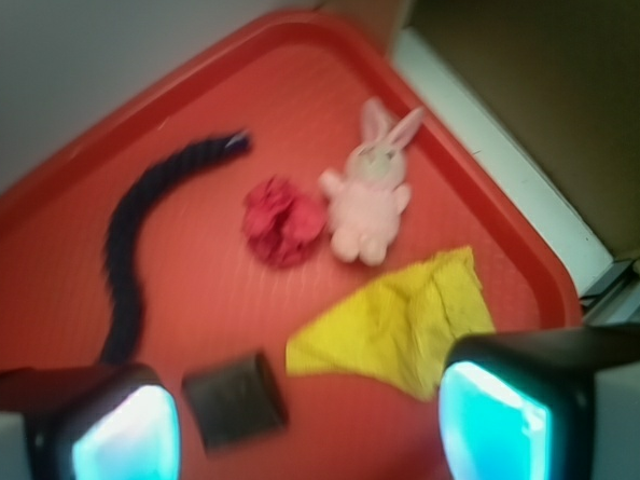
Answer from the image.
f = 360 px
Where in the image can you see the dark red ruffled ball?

[282, 220]

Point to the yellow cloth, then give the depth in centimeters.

[399, 321], 19.3 cm

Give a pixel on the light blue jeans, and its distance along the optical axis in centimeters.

light blue jeans not found

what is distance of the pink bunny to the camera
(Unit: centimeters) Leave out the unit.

19.5

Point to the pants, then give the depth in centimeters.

not in the image

